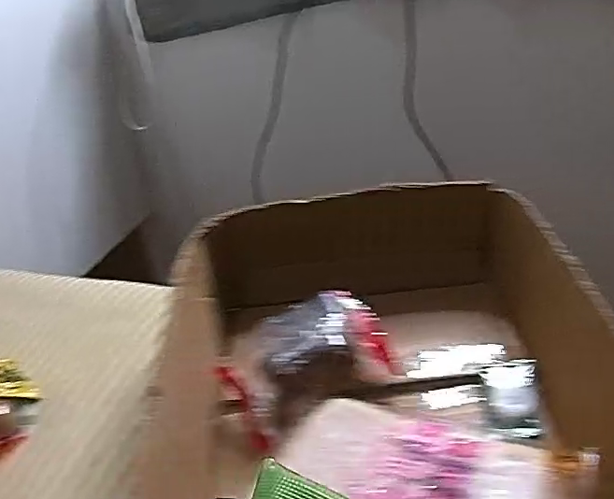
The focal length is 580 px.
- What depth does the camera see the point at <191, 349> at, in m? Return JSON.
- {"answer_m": 0.251}
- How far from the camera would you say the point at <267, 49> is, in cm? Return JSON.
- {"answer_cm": 59.8}
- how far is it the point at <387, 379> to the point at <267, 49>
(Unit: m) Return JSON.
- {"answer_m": 0.440}
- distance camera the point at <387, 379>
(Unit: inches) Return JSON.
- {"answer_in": 10.6}
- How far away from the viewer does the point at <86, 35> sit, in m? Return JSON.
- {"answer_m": 0.641}
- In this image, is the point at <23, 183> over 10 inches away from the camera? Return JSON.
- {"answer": true}
